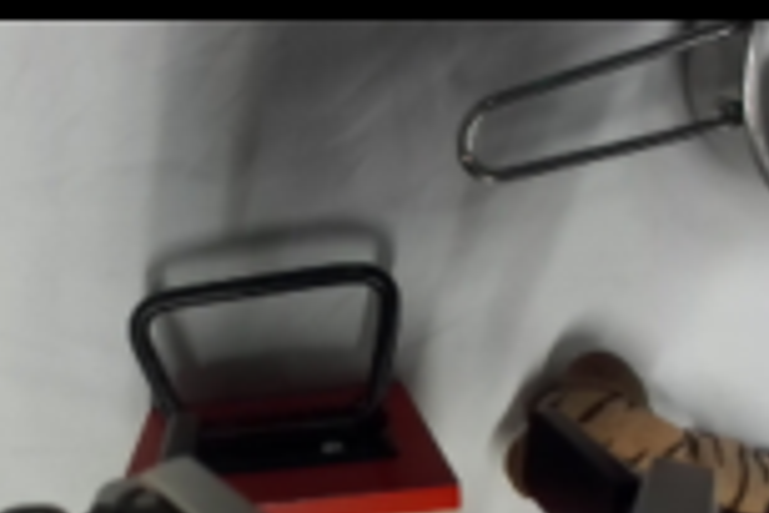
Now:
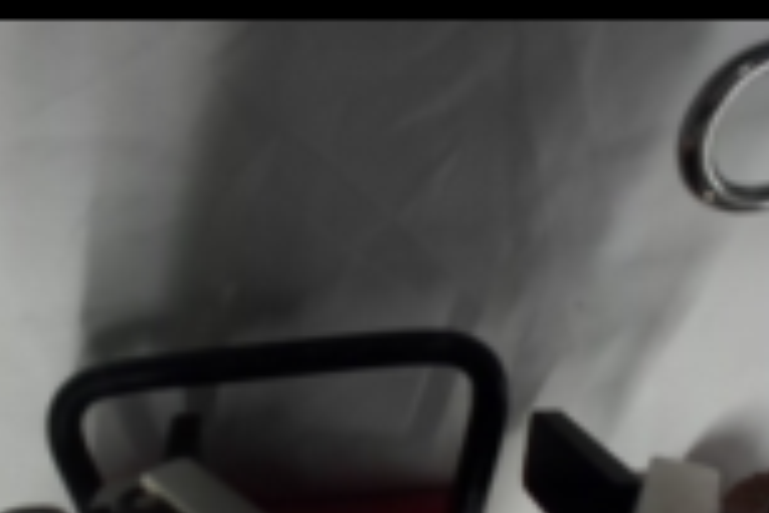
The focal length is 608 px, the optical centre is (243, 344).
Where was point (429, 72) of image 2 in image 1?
[343, 113]
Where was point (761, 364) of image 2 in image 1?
[587, 285]
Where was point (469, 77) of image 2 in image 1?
[367, 114]
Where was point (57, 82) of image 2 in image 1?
[128, 132]
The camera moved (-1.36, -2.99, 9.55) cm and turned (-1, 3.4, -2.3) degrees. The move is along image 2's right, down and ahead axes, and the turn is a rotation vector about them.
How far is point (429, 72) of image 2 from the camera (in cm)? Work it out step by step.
Match in image 1: (343, 113)
Lens distortion: small
Without the rotation = (343, 113) rotated by (1, -3.4, 2.3) degrees = (316, 106)
Disparity in x = 316 - 429 = -113 px
Pixels from centre = 316 - 243 = 73 px
Depth = (focal length · move right - pixels from centre · move ahead) / disparity = (608 · (-1.36) - 73 · 9.55) / (-113) = (-826.88 - 697.15) / (-113) = -1524.03 / (-113) = 13.5 cm
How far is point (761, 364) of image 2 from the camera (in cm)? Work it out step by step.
Match in image 1: (587, 285)
Lens distortion: small
Without the rotation = (587, 285) rotated by (1, -3.4, 2.3) degrees = (544, 289)
Disparity in x = 544 - 761 = -217 px
Pixels from centre = 544 - 243 = 301 px
Depth = (focal length · move right - pixels from centre · move ahead) / disparity = (608 · (-1.36) - 301 · 9.55) / (-217) = (-826.88 - 2874.55) / (-217) = -3701.43 / (-217) = 17.1 cm
